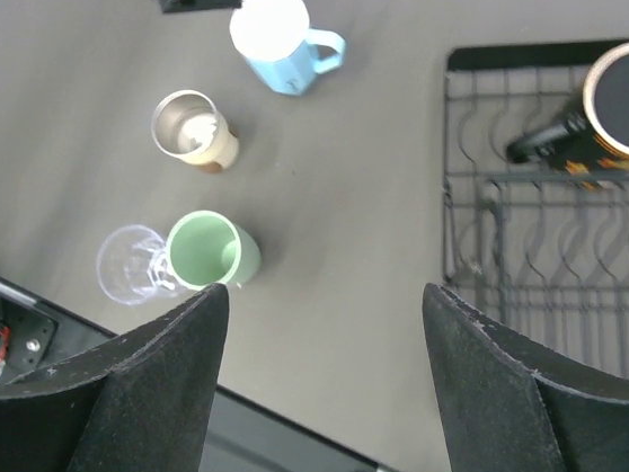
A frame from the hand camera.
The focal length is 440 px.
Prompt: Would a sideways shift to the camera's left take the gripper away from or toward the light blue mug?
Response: toward

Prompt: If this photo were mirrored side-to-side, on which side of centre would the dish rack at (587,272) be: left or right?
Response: left

